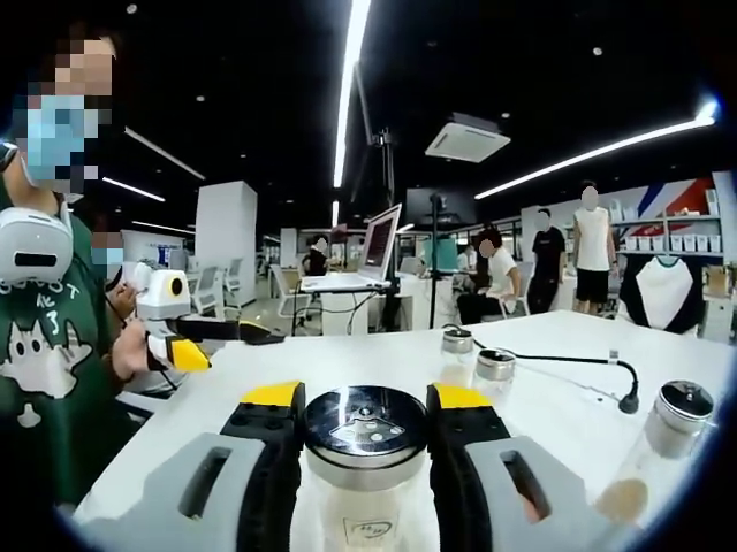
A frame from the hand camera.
Pixel (354, 125) is how far from pixel (466, 214) in meters? Answer in JSON. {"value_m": 1.82}
Pixel (278, 254) is how far from pixel (556, 284) in meters? Answer in JSON. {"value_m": 5.10}
Pixel (325, 360) is how far from pixel (502, 370) in meters? Answer in JSON. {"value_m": 0.32}
What's the range from the camera to pixel (325, 360) in meters? Answer in JSON. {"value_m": 0.43}
depth from camera for pixel (530, 359)
Give it in meters. Answer in JSON. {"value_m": 0.38}
How far away does pixel (502, 370) sit from the point where this was shot in meters? Answer in JSON. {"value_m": 0.20}
camera to pixel (354, 125) distance pls
Give it in meters. Answer in JSON. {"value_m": 2.62}
delta depth pixel (278, 254) vs pixel (466, 214) in meters? Answer in JSON. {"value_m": 3.16}
